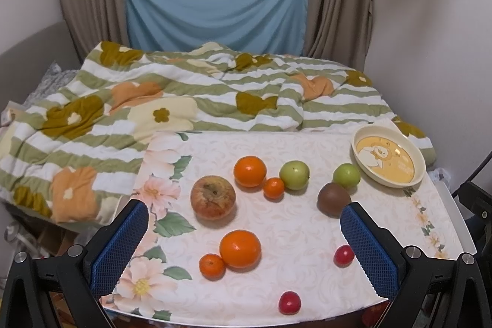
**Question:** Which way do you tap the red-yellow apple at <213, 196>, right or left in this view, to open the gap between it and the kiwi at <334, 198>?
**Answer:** left

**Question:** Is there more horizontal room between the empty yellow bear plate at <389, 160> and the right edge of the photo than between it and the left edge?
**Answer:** no

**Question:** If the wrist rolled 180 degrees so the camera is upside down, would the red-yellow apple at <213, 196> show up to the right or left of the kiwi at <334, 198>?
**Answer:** right

